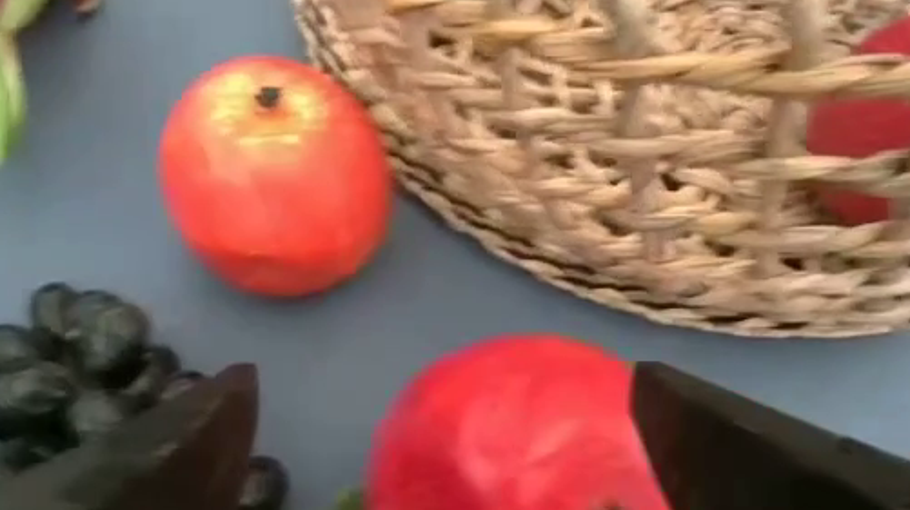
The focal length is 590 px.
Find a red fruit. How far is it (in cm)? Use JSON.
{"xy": [273, 164], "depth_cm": 16.5}
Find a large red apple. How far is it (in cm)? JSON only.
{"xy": [860, 127], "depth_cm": 18.8}
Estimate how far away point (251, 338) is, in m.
0.20
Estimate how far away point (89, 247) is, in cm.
21.5
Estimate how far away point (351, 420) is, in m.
0.19
